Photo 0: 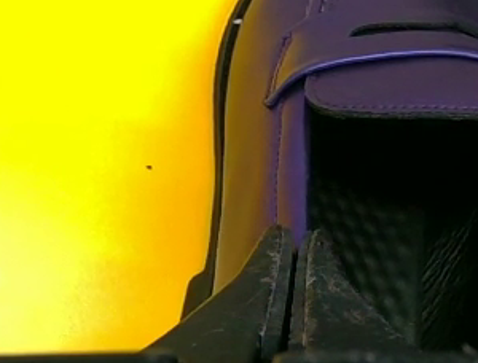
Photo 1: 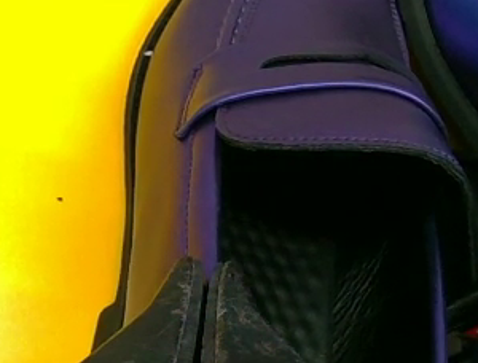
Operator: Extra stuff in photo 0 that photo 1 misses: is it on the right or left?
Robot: left
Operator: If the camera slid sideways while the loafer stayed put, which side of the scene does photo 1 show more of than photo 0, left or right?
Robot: right
